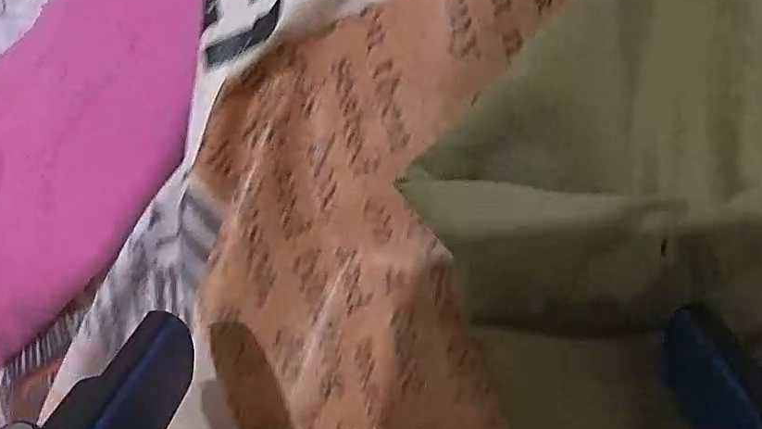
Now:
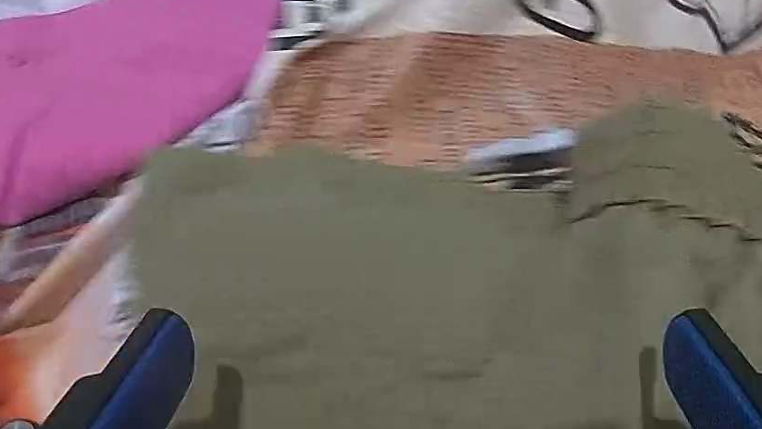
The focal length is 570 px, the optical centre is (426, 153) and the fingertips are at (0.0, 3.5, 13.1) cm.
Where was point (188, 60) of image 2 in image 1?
[116, 99]
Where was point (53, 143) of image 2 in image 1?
[2, 257]
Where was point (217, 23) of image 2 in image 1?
[143, 28]
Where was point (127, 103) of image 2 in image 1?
[69, 176]
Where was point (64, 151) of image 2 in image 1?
[16, 266]
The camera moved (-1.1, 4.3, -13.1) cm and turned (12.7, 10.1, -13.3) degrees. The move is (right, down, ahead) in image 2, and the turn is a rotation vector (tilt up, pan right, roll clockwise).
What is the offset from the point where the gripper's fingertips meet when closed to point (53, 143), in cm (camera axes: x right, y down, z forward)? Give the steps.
Same point in image 1: (2, 257)
Lens distortion: too large to triangulate
Depth ≈ 28.1 cm
Right of the camera ≈ -21.8 cm
Down from the camera ≈ -0.6 cm
From the fingertips = (right, down, depth) − fingertips = (-21.8, -0.6, 28.1) − (0.0, 3.5, 13.1) = (-21.8, -4.1, 15.0) cm
If I closed now, would that point be between the fingertips? no
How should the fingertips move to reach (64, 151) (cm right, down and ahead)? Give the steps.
Same point in image 1: (16, 266)
Lens distortion: too large to triangulate
Depth ≈ 27.9 cm
Right of the camera ≈ -20.8 cm
Down from the camera ≈ -0.1 cm
From the fingertips = (right, down, depth) − fingertips = (-20.8, -0.1, 27.9) − (0.0, 3.5, 13.1) = (-20.8, -3.6, 14.8) cm
If I closed now, would that point be between the fingertips? no
